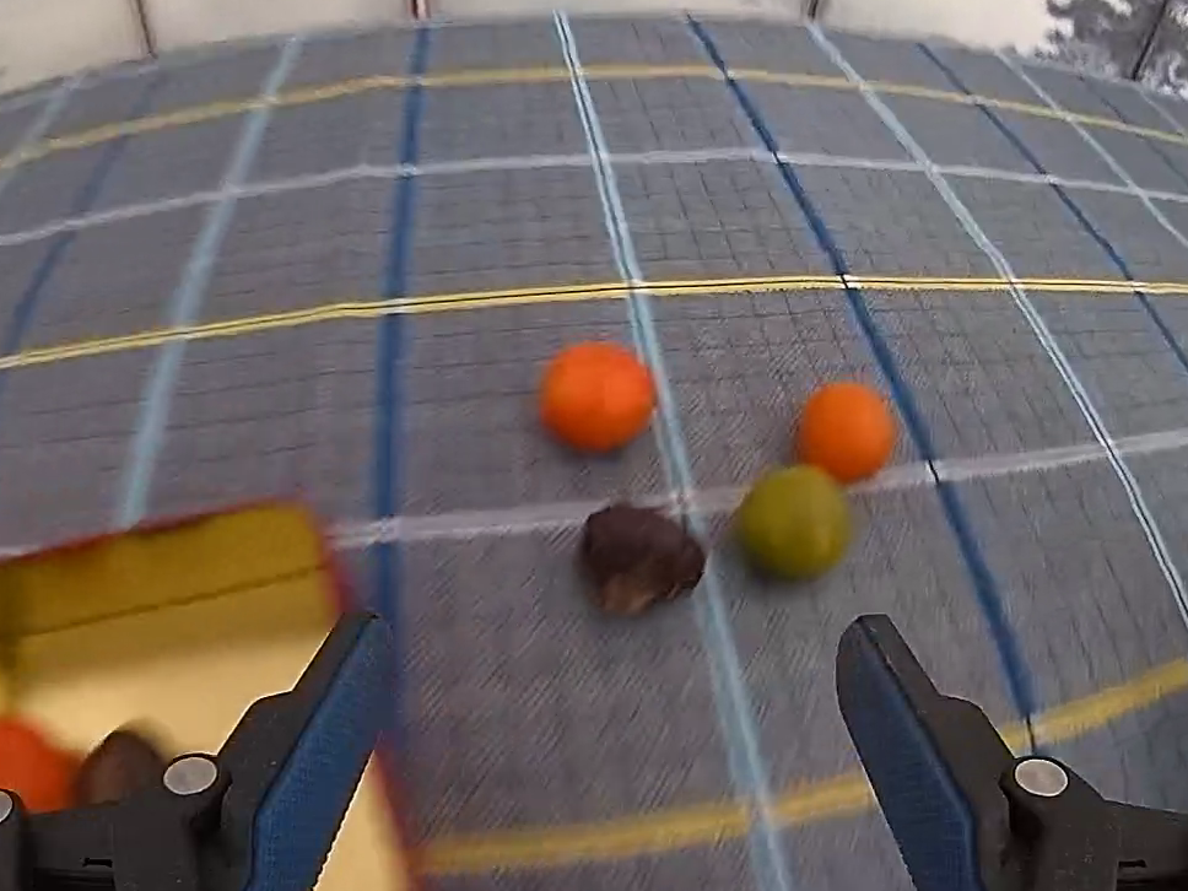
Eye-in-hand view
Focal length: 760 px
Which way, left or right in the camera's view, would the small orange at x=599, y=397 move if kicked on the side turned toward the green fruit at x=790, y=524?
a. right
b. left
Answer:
b
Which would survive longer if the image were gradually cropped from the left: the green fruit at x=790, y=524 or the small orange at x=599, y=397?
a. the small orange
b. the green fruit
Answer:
b
